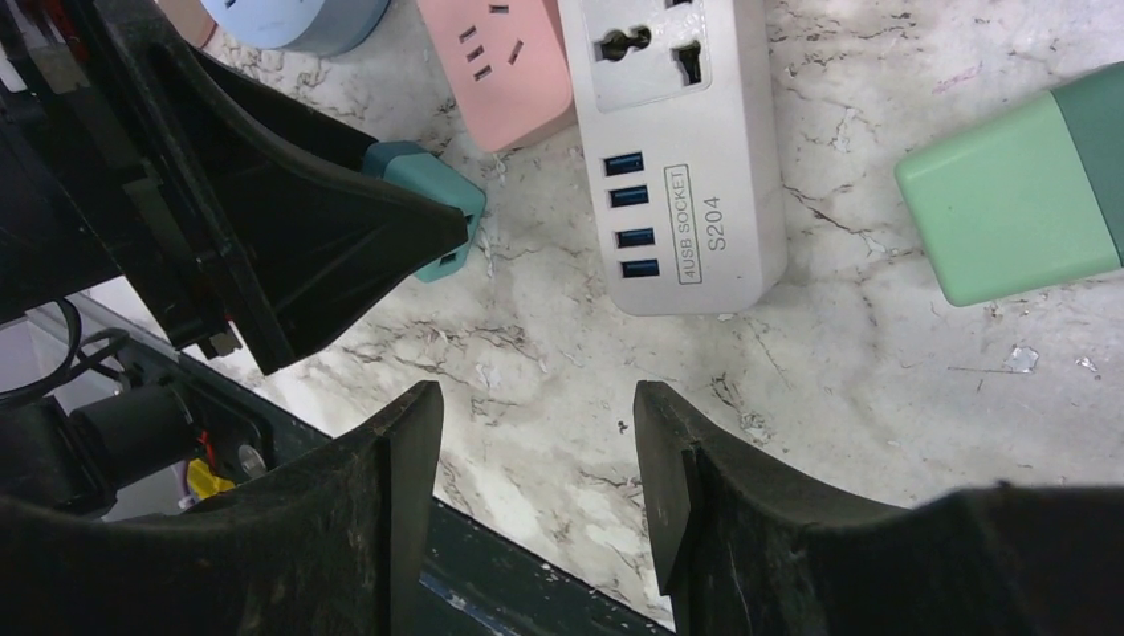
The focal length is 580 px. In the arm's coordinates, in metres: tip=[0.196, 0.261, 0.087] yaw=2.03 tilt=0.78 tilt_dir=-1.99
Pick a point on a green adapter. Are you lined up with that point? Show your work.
Green adapter: at (1013, 188)
Spot straight below the gripper: (656, 318)
Offset right in the image: about 0.094 m
Offset up in the image: about 0.052 m
Image right, in the arm's axes = (cos(yaw), sin(yaw)) = (cos(2.03), sin(2.03)) = (-0.443, 0.896)
Image up, in the arm's axes = (-sin(yaw), cos(yaw)) = (-0.896, -0.443)
Move = offset right * image right + offset up * image up = 0.094 * (-0.443, 0.896) + 0.052 * (-0.896, -0.443) = (-0.088, 0.061) m
New position = tip + move = (0.196, 0.261) + (-0.088, 0.061) = (0.108, 0.322) m
Distance to move = sqrt((-0.088)^2 + 0.061^2) = 0.107 m
Lined up (within 0.02 m)? 0.107 >= 0.02, so no
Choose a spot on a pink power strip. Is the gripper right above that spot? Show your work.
Pink power strip: at (497, 39)
Spot straight below the gripper: (656, 318)
Offset right in the image: about -0.043 m
Offset up in the image: about 0.093 m
Image right, in the arm's axes = (cos(yaw), sin(yaw)) = (cos(2.03), sin(2.03)) = (-0.443, 0.896)
Image up, in the arm's axes = (-sin(yaw), cos(yaw)) = (-0.896, -0.443)
Move = offset right * image right + offset up * image up = -0.043 * (-0.443, 0.896) + 0.093 * (-0.896, -0.443) = (-0.064, -0.080) m
New position = tip + move = (0.196, 0.261) + (-0.064, -0.080) = (0.132, 0.181) m
Distance to move = sqrt((-0.064)^2 + (-0.080)^2) = 0.102 m
Lined up (within 0.02 m)? 0.102 >= 0.02, so no
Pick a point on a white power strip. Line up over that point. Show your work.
White power strip: at (668, 56)
Spot straight below the gripper: (656, 318)
Offset right in the image: about 0.014 m
Offset up in the image: about 0.083 m
Image right, in the arm's axes = (cos(yaw), sin(yaw)) = (cos(2.03), sin(2.03)) = (-0.443, 0.896)
Image up, in the arm's axes = (-sin(yaw), cos(yaw)) = (-0.896, -0.443)
Move = offset right * image right + offset up * image up = 0.014 * (-0.443, 0.896) + 0.083 * (-0.896, -0.443) = (-0.081, -0.024) m
New position = tip + move = (0.196, 0.261) + (-0.081, -0.024) = (0.115, 0.237) m
Distance to move = sqrt((-0.081)^2 + (-0.024)^2) = 0.084 m
Lined up to begin with (within 0.02 m)? 0.084 >= 0.02, so no
